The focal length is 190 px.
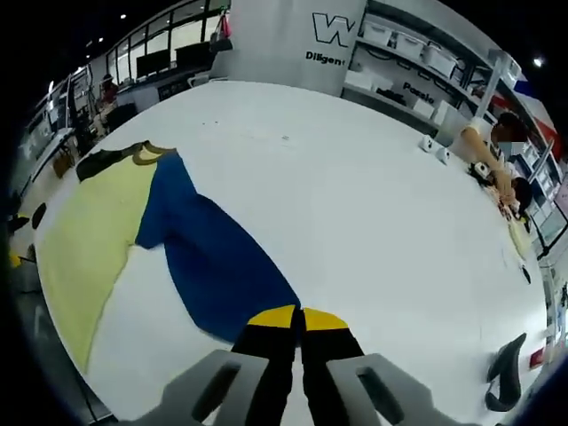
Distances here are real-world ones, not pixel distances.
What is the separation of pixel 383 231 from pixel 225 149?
327 mm

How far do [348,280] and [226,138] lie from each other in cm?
36.6

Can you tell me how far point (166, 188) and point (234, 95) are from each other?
0.567 meters

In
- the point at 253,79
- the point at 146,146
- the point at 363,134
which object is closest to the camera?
the point at 146,146

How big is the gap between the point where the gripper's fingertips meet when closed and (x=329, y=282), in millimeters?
85

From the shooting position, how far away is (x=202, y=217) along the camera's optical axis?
8.76 inches

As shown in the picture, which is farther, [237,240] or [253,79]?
[253,79]

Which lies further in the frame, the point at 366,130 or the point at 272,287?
the point at 366,130

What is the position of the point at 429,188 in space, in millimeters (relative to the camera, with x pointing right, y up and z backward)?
(338, 85, -376)

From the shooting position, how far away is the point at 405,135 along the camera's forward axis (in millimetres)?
590

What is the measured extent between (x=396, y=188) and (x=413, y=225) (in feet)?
0.312

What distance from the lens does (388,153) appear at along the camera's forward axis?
437 mm

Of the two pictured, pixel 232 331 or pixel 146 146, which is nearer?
pixel 232 331

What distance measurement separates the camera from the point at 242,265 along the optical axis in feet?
0.638

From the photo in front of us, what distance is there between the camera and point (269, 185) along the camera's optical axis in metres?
0.288

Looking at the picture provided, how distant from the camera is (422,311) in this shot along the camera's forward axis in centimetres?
19.2

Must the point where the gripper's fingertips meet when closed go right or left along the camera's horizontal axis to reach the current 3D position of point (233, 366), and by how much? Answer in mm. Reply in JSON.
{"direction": "left", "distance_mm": 34}

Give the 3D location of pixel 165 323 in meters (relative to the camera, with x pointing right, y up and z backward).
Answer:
(-0.141, -0.110, -0.145)

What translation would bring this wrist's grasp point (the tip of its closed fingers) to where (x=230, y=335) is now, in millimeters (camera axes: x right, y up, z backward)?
(-74, -55, -22)

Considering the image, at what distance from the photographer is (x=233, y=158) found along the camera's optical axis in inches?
12.71

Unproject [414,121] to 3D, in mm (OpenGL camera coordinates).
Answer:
(1500, 1281, -1759)

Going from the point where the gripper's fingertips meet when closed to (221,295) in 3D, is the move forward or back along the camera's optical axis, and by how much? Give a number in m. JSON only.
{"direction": "forward", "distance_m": 0.040}

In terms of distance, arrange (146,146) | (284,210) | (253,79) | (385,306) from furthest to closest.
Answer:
(253,79) > (146,146) > (284,210) > (385,306)

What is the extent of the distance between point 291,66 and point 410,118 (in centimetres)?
182.6

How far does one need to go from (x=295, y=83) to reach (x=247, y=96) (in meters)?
0.427

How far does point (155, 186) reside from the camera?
248 mm

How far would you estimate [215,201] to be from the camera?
0.255 metres
